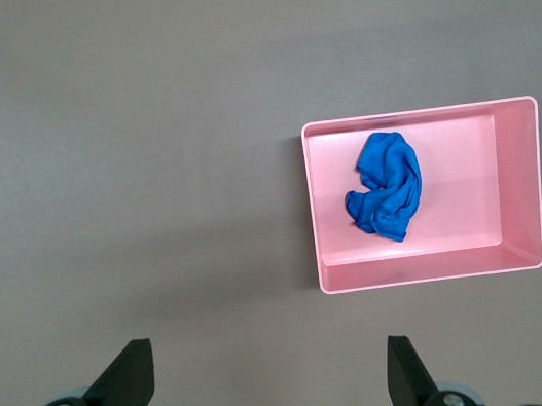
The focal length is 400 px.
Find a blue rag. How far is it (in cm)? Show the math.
Position in the image: (385, 186)
Opposite edges: (360, 175), (420, 195)
Size in pixels = √((420 - 360)² + (195 - 175)²) = 63 px
Physical size ≈ 9.7 cm
Depth = focal length · physical size / size in pixels = 400 · 9.7 / 63 = 61.6 cm
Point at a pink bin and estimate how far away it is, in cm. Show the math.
Position in the image: (520, 183)
Opposite edges: (310, 209), (540, 181)
Size in pixels = √((540 - 310)² + (209 - 181)²) = 232 px
Physical size ≈ 33.4 cm
Depth = focal length · physical size / size in pixels = 400 · 33.4 / 232 = 57.6 cm
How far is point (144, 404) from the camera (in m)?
0.140
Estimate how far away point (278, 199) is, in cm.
63.9
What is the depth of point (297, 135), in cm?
62.6
